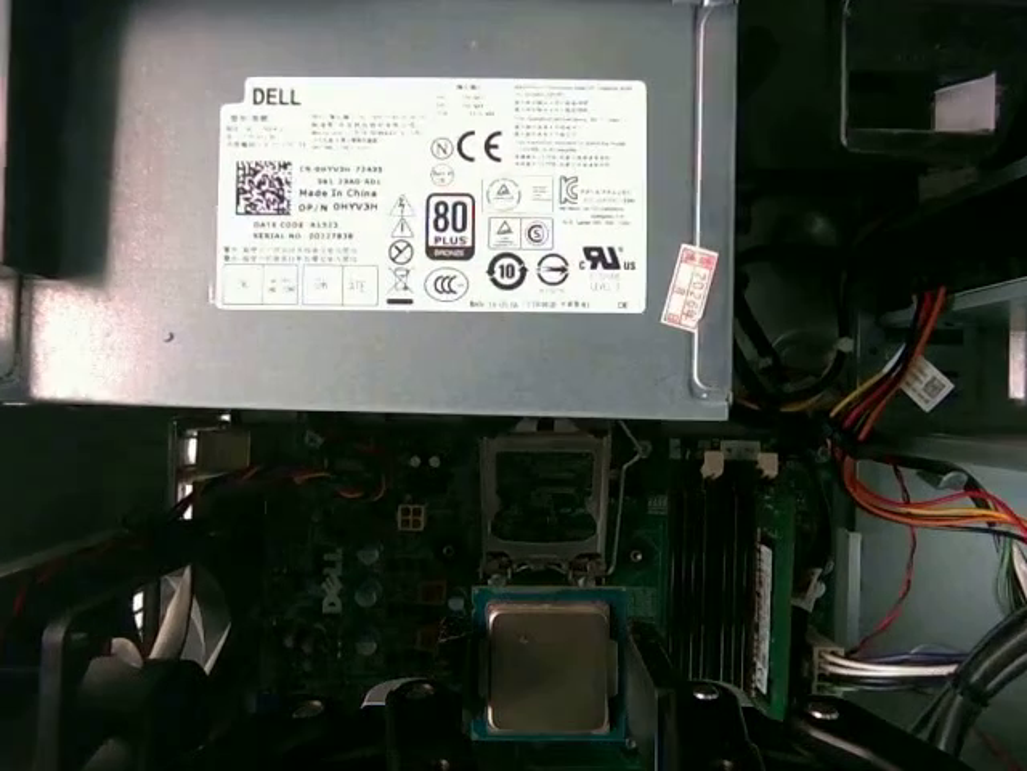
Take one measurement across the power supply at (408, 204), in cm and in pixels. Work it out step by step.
Actual size ≈ 12.5 cm
Opposite edges: (20, 199), (733, 210)
Size in the image = √((733 − 20)² + (210 − 199)²) = 713 px
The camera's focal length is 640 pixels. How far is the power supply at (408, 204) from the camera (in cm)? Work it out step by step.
Depth = focal length × actual size / size in the image = 640 × 12.5 / 713 = 11.2 cm
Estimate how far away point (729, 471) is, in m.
0.25
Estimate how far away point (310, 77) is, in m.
0.12
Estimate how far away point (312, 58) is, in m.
0.12
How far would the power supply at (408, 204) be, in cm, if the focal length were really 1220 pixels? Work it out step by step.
Depth = focal length × actual size / size in the image = 1220 × 12.5 / 713 = 21.4 cm
